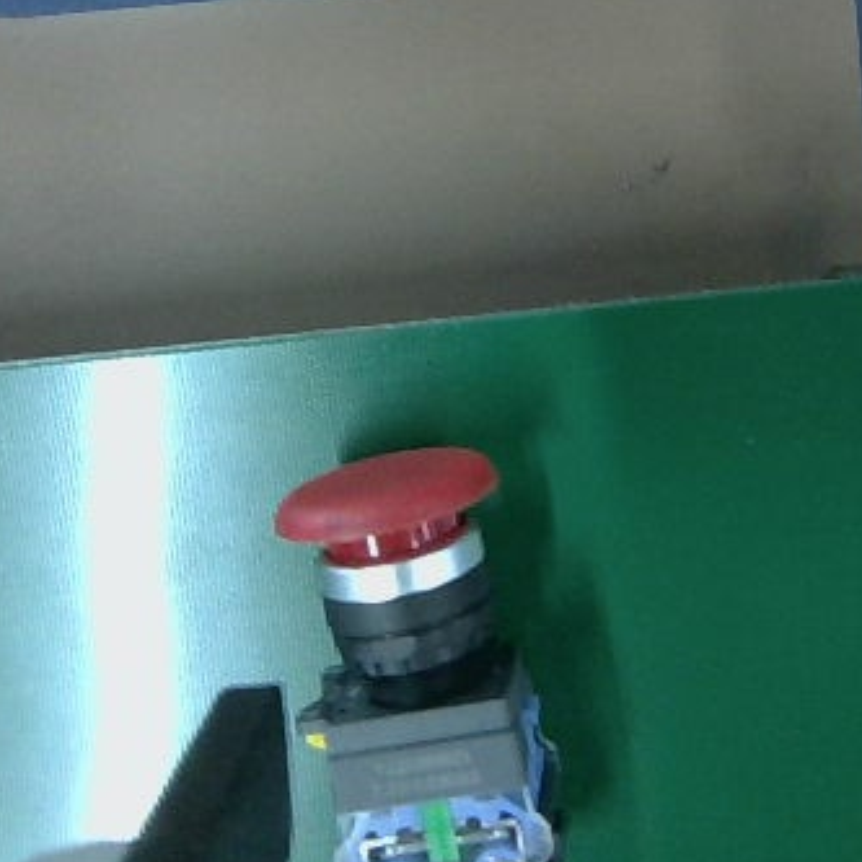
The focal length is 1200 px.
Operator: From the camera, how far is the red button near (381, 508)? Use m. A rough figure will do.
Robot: It's 0.21m away.
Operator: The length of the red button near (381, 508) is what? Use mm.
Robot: It comes to about 39mm.
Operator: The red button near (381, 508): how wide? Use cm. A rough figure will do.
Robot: Probably around 2cm.
